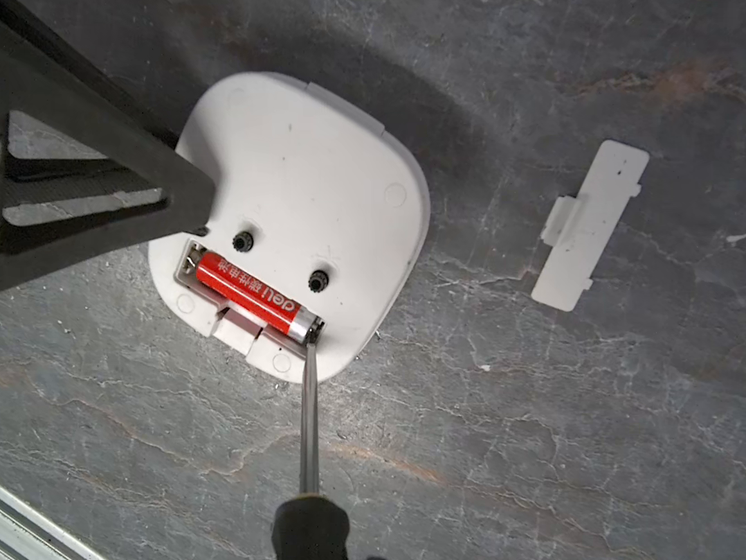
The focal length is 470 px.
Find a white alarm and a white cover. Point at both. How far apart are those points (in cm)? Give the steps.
White alarm: at (301, 172), depth ≈ 15.8 cm
White cover: at (589, 222), depth ≈ 17.6 cm
Offset in the image plane ≈ 11.0 cm
Depth offset = 17.6 − 15.8 = 1.8 cm
Distance = √(offset in the image plane² + depth offset²) = √(11.0² + 1.8²) = 11.1 cm
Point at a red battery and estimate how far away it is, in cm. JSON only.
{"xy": [256, 295], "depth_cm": 17.9}
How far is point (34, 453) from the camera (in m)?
0.269
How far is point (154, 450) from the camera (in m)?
0.251
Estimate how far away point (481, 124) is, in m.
0.175
